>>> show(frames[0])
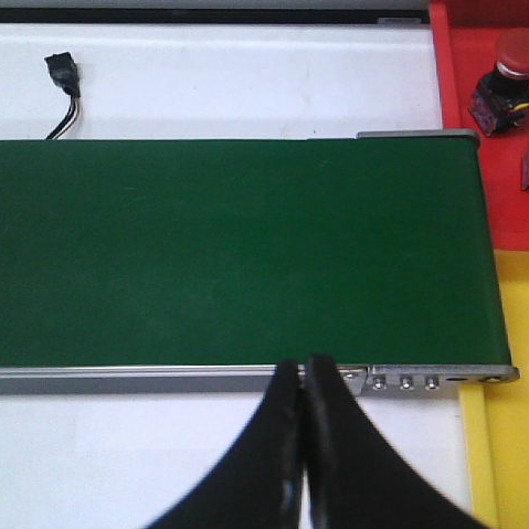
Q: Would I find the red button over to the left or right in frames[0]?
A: Right.
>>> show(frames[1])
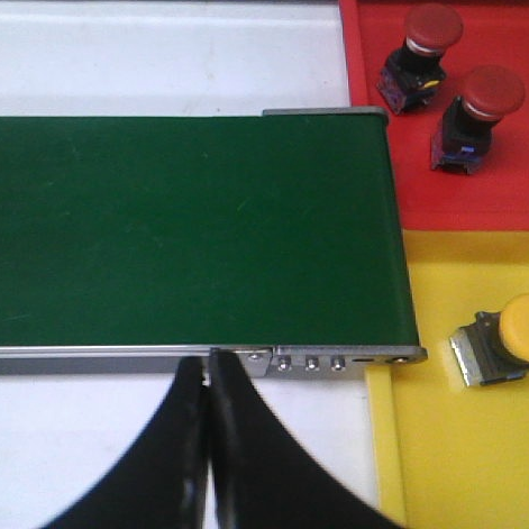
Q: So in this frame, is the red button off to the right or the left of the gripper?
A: Right.
